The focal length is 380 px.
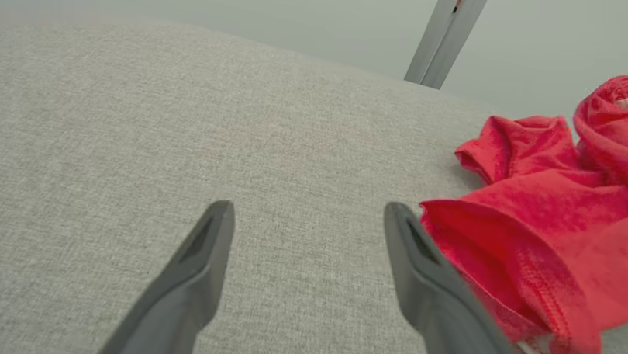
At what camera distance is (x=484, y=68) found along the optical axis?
70.9 centimetres

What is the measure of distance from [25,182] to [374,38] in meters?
0.617

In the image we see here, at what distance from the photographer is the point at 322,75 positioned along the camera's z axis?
0.362m

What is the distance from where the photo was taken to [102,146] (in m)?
0.213

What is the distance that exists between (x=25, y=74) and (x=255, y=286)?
22.7 cm

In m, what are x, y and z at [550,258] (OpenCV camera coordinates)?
(0.106, 0.036, 0.170)

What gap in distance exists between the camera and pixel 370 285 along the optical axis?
0.187 meters

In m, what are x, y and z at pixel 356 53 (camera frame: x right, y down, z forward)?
(0.078, -0.226, 0.704)

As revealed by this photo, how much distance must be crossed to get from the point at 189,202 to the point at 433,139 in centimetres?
20.3

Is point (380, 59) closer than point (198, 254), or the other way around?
point (198, 254)

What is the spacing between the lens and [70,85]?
25.3cm

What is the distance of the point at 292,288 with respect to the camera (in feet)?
0.574

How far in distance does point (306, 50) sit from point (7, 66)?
51.8 centimetres

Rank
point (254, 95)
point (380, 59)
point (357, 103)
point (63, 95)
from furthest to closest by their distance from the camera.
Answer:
1. point (380, 59)
2. point (357, 103)
3. point (254, 95)
4. point (63, 95)

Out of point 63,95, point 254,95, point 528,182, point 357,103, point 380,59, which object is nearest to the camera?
point 528,182

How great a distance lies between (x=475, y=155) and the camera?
26.4 cm

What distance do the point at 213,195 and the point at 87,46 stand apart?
0.651 ft

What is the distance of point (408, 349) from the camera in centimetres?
16.7

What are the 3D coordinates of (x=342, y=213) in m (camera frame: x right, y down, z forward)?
(0.017, 0.021, 0.219)

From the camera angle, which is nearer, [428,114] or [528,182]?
[528,182]

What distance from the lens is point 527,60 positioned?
2.271 ft
